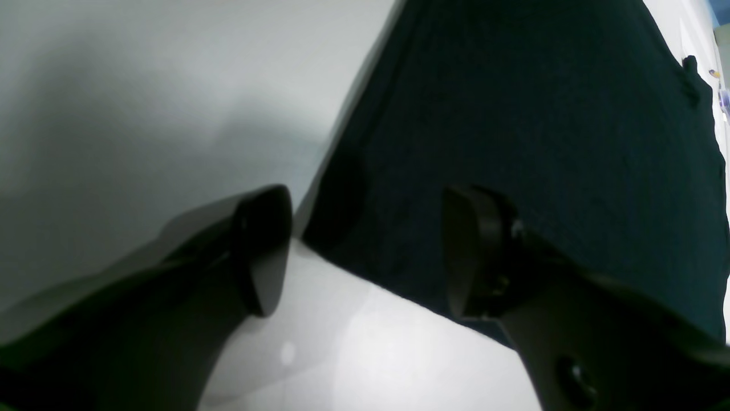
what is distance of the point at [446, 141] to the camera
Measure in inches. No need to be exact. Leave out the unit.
6

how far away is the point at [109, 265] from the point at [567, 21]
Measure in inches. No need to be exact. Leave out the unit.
13

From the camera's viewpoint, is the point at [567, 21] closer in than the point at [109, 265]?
nope

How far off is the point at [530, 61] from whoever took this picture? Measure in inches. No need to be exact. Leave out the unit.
8

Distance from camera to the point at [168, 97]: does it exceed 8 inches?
nope

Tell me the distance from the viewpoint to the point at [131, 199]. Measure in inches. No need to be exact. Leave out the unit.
4

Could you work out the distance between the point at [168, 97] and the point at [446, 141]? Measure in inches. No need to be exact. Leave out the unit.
5

